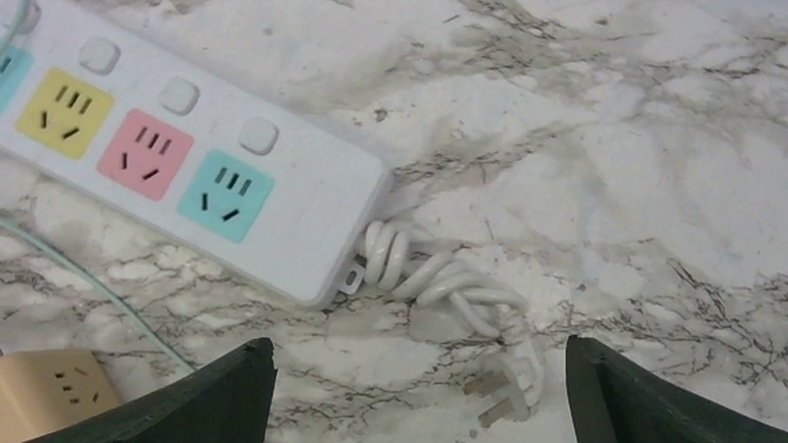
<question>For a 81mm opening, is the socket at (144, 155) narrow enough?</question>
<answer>yes</answer>
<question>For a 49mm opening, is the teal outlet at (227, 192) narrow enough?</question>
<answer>yes</answer>
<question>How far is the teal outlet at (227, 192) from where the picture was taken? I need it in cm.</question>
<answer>around 24.3cm</answer>
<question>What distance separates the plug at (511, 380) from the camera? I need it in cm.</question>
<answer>around 24.8cm</answer>
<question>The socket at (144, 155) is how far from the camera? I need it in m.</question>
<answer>around 0.244m</answer>
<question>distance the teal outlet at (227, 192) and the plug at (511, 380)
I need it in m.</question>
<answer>around 0.155m</answer>
